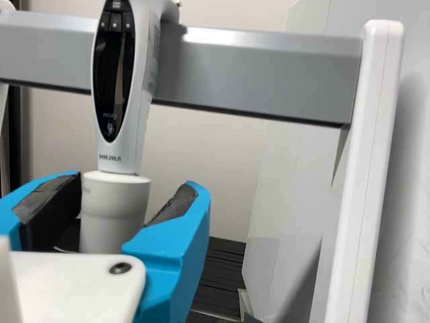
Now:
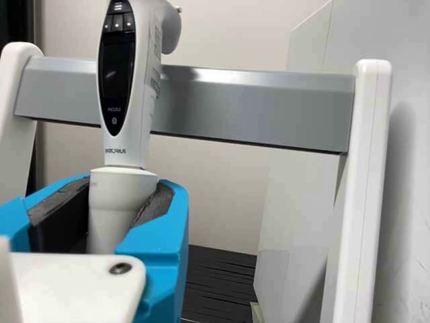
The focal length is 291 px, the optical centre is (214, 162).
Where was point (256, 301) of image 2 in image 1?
[244, 287]
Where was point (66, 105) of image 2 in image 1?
[41, 64]
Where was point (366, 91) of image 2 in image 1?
[374, 55]
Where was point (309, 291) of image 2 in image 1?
[299, 276]
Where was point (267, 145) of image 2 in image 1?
[263, 114]
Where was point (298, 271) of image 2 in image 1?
[289, 257]
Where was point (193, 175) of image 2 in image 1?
[184, 162]
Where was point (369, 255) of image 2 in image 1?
[369, 235]
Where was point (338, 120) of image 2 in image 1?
[342, 88]
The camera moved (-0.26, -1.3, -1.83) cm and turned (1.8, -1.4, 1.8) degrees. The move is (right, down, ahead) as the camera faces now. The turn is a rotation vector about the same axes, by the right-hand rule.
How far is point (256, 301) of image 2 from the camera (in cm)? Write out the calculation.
In image 1: (244, 287)
Lens distortion: small
Without the rotation = (244, 287) rotated by (-1.8, 1.4, -1.8) degrees = (256, 297)
Parallax in y = 297 - 301 = -4 px, too small to triangulate
Estimated depth ≈ 57.1 cm
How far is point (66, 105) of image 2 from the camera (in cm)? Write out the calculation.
In image 1: (41, 64)
Lens distortion: small
Without the rotation = (41, 64) rotated by (-1.8, 1.4, -1.8) degrees = (49, 81)
Parallax in y = 81 - 105 = -24 px
Pixels from centre = 81 - 162 = -81 px
Depth = (focal length * move down - pixels from centre * move ahead) / parallax = (291 * (-1.3) - (-81) * (-1.83)) / (-24) = (-378.3 - 148.23) / (-24) = -526.53 / (-24) = 21.9 cm
